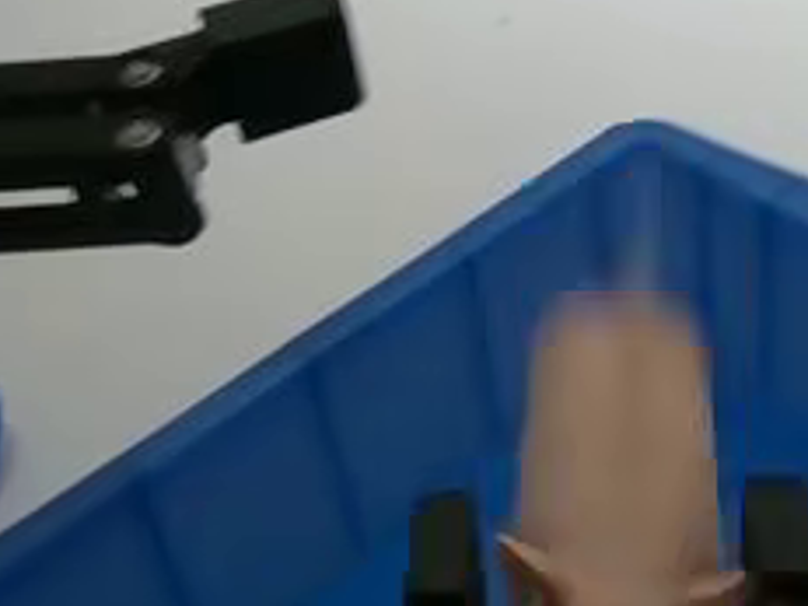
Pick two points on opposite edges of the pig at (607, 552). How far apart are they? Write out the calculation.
Real size ≈ 2.6 cm
Opposite edges: (505, 560), (722, 544)
Size in the image = √((722 − 505)² + (560 − 544)²) = 218 px
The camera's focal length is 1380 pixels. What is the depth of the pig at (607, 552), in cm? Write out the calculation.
Depth = focal length × real size / size in the image = 1380 × 2.6 / 218 = 16.5 cm
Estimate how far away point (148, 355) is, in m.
0.420
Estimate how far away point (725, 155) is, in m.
0.355
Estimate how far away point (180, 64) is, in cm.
17.0
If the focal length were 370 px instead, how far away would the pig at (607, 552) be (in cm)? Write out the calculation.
Depth = focal length × real size / size in the image = 370 × 2.6 / 218 = 4.4 cm
